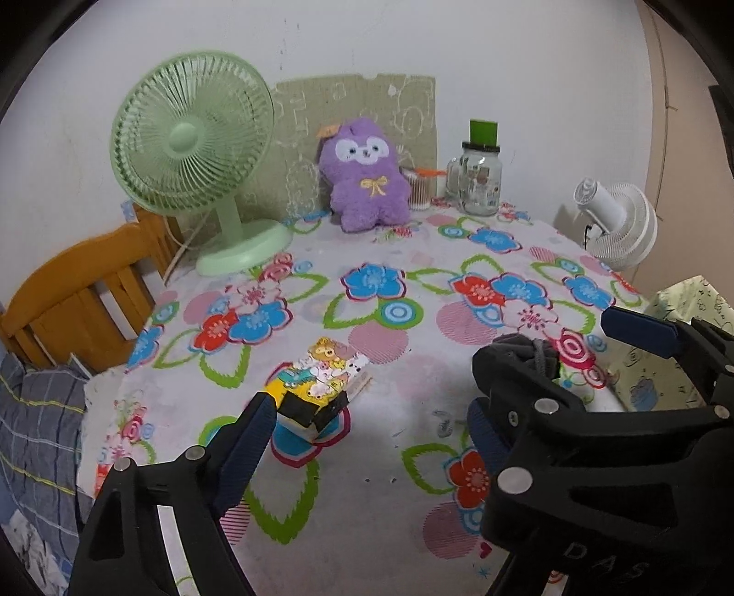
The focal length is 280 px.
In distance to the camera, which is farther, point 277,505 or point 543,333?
point 543,333

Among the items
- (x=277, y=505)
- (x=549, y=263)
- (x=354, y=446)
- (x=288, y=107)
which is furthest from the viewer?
(x=288, y=107)

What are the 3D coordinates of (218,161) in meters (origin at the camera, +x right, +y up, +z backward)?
(-0.177, 0.186, -0.257)

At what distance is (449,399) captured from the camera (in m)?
0.204

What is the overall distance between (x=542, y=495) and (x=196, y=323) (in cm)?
35.4

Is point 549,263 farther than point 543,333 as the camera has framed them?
Yes

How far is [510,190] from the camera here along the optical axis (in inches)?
24.42

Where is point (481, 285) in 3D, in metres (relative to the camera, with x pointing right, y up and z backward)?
(0.132, 0.042, -0.314)

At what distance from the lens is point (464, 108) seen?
1.528ft

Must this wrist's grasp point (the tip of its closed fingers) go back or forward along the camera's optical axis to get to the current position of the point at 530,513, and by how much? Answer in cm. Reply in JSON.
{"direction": "back", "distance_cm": 9.0}

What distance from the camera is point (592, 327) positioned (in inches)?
9.64

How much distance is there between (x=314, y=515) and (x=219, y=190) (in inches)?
13.96

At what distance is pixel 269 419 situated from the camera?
0.344ft

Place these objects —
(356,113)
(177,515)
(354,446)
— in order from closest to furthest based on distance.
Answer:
(177,515)
(354,446)
(356,113)

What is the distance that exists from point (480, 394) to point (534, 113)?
734 millimetres

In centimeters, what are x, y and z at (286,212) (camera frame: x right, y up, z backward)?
(-17.1, 21.9, -52.9)

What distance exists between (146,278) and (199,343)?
0.410 metres

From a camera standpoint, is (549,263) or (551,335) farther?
(549,263)

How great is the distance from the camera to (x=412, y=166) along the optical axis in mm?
534

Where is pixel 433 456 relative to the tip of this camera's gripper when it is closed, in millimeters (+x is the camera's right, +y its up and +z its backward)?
(42, -56, -40)

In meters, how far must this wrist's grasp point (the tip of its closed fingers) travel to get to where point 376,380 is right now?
0.094

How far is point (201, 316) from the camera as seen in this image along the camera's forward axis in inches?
12.02

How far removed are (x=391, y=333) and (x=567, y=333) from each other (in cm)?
18.7

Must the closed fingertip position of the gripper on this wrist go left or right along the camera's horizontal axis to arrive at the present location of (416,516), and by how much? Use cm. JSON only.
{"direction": "right", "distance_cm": 2.8}

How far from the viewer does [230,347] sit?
0.858 ft

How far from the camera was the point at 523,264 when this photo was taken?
1.140ft

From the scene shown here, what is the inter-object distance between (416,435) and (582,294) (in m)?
0.287
